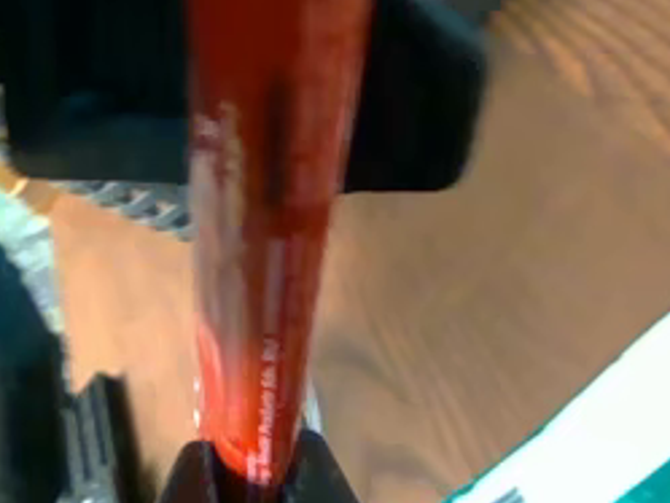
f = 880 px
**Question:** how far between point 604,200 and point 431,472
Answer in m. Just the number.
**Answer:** 0.160

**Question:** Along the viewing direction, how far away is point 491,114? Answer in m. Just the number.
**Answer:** 0.539

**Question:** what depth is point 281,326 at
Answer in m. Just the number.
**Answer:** 0.076

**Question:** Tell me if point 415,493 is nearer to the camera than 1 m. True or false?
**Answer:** true

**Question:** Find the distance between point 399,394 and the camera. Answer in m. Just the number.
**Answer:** 0.487

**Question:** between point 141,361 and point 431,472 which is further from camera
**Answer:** point 141,361

